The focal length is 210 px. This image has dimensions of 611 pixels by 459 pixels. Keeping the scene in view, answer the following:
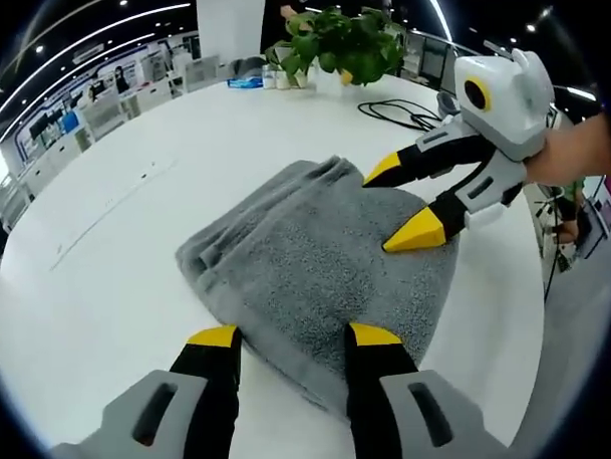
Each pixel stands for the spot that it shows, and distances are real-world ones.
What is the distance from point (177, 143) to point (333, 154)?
29.3 centimetres

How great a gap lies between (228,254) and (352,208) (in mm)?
100

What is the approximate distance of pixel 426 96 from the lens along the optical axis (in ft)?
2.527

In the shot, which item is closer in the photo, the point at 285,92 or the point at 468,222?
the point at 468,222

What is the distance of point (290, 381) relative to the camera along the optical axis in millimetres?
100

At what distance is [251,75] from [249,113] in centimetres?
32.7

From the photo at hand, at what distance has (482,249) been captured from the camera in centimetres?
18.5

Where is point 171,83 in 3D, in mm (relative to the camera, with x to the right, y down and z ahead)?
(-1515, -1657, 1619)

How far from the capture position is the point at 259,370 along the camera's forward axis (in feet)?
0.379

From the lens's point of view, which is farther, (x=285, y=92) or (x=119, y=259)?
(x=285, y=92)

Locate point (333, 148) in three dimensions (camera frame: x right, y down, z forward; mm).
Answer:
(42, -122, 302)

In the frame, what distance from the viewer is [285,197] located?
16.7 cm

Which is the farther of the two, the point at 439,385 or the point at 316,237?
the point at 316,237

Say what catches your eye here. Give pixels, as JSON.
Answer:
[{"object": "white worktop", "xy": [118, 237]}]

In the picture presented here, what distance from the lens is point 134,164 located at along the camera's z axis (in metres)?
0.291

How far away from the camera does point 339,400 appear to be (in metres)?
0.085

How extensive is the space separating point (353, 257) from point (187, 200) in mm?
196

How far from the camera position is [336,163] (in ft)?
0.648
